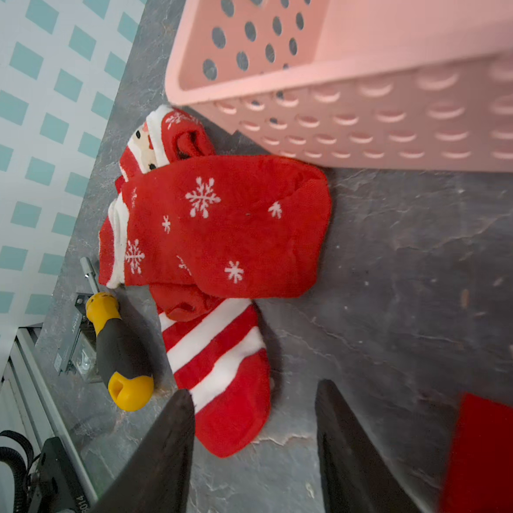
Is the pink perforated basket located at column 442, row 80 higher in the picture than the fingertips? Yes
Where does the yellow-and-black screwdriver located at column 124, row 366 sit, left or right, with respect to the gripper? Left
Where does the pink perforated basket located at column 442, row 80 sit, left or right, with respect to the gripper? Right
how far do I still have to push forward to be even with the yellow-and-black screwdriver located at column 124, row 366 About 3 in
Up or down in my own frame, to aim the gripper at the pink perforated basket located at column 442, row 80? Up
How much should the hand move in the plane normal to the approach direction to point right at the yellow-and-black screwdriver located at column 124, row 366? Left by 4 in; down by 3 in
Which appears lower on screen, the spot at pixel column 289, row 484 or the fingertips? The spot at pixel column 289, row 484
